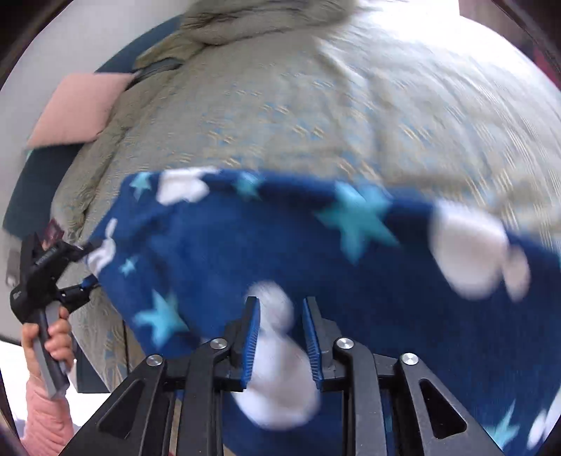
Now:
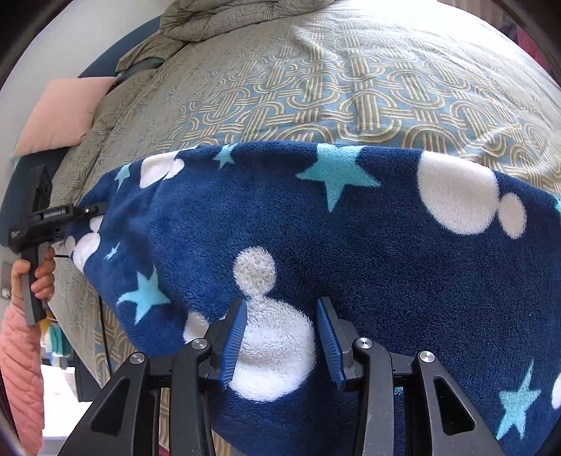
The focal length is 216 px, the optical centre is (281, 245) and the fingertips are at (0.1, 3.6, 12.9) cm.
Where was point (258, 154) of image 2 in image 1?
[280, 191]
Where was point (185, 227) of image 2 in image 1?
[204, 255]
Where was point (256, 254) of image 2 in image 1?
[269, 288]
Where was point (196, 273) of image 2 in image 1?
[213, 303]
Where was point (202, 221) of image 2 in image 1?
[222, 251]
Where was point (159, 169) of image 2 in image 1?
[179, 187]
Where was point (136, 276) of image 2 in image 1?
[155, 297]
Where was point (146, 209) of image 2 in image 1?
[165, 230]
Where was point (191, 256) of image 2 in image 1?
[209, 285]
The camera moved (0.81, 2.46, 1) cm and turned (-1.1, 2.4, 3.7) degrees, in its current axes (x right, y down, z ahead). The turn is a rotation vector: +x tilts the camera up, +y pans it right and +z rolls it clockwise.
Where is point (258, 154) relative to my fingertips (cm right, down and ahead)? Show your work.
In image 1: (280, 191)
Lens distortion: too large to triangulate
Depth by eye ≈ 15.6 cm
Right of the camera ≈ -1.8 cm
Down from the camera ≈ -7.0 cm
Offset = (right, down, depth) - fingertips = (-1.8, -7.0, 15.6) - (0.1, 3.6, 12.9) = (-1.9, -10.6, 2.7) cm
Is that point where the fingertips would close? no
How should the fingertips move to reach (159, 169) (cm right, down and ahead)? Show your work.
In image 1: (179, 187)
Lens distortion: too large to triangulate
Depth by eye ≈ 20.2 cm
Right of the camera ≈ -13.6 cm
Down from the camera ≈ -8.5 cm
Offset = (right, down, depth) - fingertips = (-13.6, -8.5, 20.2) - (0.1, 3.6, 12.9) = (-13.7, -12.1, 7.3) cm
Is that point where the fingertips would close? no
